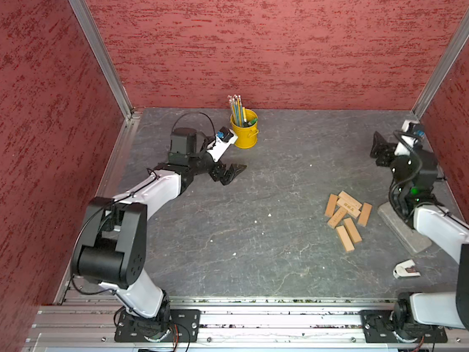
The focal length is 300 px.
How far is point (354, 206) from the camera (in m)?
0.96
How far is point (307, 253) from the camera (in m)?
0.88
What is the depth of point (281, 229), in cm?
92.2
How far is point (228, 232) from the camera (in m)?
0.91
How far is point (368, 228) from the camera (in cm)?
93.0
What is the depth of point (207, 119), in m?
0.75
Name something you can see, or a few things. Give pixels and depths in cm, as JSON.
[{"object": "bundle of coloured pencils", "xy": [240, 115], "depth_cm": 105.3}]
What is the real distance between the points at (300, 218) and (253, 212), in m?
0.15
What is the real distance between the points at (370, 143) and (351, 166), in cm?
14.2
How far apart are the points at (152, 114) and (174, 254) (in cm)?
58.7
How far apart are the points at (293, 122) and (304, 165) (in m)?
0.21
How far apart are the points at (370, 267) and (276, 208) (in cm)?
31.7
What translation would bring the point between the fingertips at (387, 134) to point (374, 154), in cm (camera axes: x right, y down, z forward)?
-5.7, 5.6, -5.1
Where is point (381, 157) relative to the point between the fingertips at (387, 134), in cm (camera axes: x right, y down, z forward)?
-4.9, 6.2, -7.5
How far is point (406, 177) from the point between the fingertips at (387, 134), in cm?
20.3
